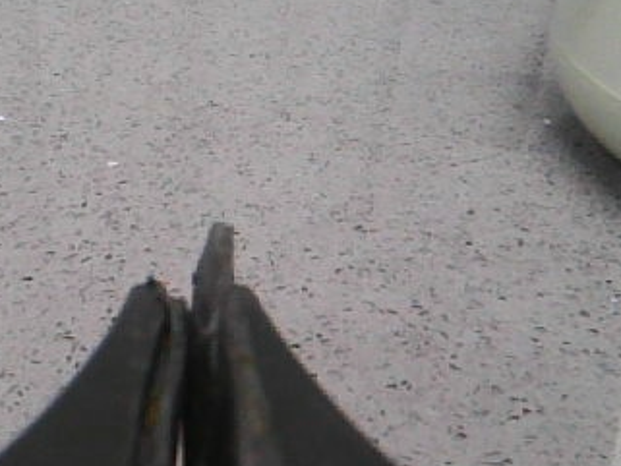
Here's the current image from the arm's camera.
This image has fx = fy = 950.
Say whether the spot at (175, 267) sits closer to the lens than the spot at (72, 113) does. (yes/no) Answer: Yes
Say whether the spot at (86, 463) sits closer to the lens than the spot at (573, 310) does. (yes/no) Answer: Yes
Say whether the spot at (443, 76) sits closer to the lens than the spot at (378, 258) does. (yes/no) Answer: No
Guess how far the spot at (583, 285) is from the lens. Use centimeters. Just the number. Answer: 28.7
Give the 3D distance separating the spot at (443, 76) and the spot at (378, 258). Use centimeters. Just the number. Answer: 15.9
